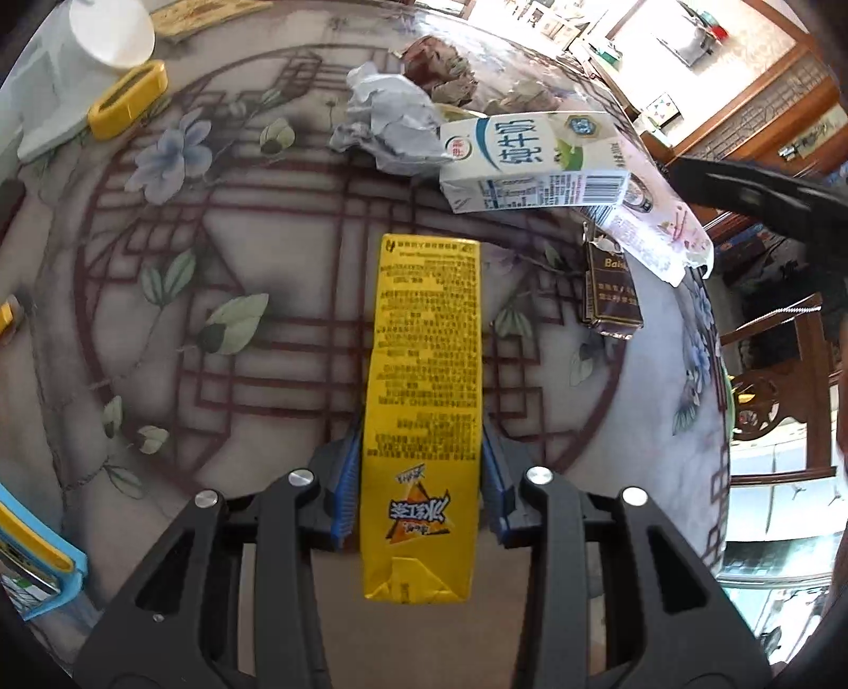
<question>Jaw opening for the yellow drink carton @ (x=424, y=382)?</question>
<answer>Looks like 36 millimeters.</answer>
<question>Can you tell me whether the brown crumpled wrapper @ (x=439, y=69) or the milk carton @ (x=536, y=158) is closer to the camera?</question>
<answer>It's the milk carton.</answer>
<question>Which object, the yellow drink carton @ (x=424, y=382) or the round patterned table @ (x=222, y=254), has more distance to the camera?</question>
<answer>The round patterned table.</answer>
